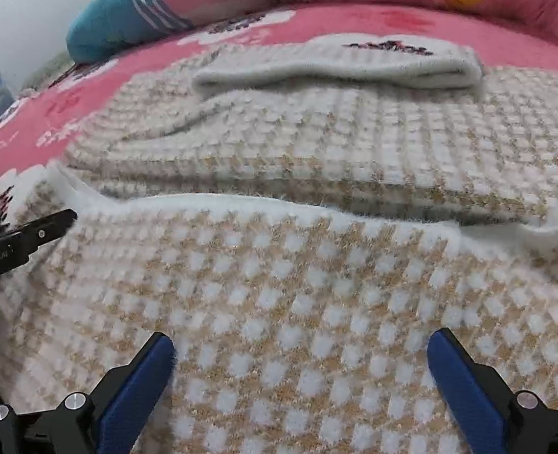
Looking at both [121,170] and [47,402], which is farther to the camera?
[121,170]

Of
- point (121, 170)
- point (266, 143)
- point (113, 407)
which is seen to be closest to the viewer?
point (113, 407)

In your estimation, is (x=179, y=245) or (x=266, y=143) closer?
(x=179, y=245)

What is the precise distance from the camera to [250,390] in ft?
0.295

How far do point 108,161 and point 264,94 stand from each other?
0.417ft

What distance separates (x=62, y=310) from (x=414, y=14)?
0.611 metres

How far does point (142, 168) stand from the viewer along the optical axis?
188 mm

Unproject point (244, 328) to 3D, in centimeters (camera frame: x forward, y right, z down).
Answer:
(10.4, -1.2, 3.4)

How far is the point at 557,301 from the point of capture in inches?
3.45

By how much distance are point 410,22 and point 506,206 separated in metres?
0.439

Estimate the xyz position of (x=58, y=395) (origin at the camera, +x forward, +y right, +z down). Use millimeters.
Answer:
(109, -109, 78)

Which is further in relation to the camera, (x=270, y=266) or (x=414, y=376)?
(x=270, y=266)

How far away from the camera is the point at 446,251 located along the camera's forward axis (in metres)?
0.112

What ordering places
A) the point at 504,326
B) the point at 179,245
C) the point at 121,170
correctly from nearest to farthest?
the point at 504,326 → the point at 179,245 → the point at 121,170

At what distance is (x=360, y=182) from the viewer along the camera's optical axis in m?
0.130

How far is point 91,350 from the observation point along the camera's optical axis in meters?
0.118

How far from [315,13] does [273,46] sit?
333 mm

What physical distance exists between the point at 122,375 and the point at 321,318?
0.069 metres

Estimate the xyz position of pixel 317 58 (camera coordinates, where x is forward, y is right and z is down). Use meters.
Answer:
(0.205, 0.026, -0.123)

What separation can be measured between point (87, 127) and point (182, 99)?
0.099 metres

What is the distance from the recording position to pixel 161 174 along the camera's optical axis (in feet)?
0.586

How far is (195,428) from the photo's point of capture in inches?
3.30

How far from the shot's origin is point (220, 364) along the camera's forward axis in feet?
0.316
